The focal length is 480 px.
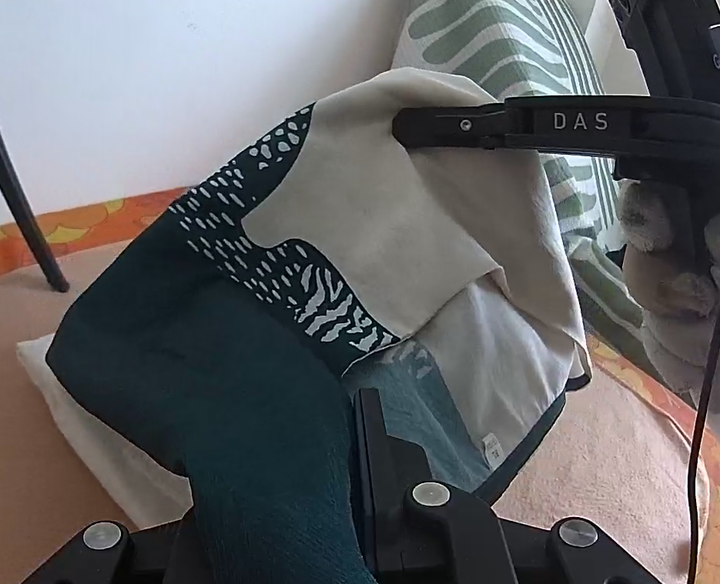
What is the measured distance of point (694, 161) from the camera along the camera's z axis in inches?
4.02

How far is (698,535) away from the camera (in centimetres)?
27.4

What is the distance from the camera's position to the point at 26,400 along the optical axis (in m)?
0.22

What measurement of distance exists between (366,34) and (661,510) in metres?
0.61

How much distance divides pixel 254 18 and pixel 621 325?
0.53 m

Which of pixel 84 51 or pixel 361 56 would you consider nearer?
pixel 84 51

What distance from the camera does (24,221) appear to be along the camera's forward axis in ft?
0.86

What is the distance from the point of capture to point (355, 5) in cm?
49.9

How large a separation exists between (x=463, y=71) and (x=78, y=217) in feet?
1.57

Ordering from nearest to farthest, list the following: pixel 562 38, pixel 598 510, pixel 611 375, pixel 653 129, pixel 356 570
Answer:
pixel 356 570, pixel 653 129, pixel 598 510, pixel 611 375, pixel 562 38

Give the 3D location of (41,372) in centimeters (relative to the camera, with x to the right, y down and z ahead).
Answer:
(-16.7, 4.4, 20.7)

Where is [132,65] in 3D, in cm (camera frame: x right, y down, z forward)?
(-20.4, -20.6, 35.9)

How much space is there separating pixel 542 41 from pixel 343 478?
0.71 metres

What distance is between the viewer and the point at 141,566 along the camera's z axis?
71 millimetres

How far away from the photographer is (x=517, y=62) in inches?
20.09

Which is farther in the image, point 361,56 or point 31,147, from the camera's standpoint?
point 361,56

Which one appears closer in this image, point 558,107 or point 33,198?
point 558,107

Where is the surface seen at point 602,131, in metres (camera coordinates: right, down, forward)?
(0.069, -0.045, 0.117)

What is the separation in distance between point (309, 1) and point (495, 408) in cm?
46.9

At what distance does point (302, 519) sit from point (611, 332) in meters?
0.53

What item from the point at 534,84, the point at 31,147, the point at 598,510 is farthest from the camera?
the point at 534,84

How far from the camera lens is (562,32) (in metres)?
0.70

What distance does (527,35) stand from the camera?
0.55m
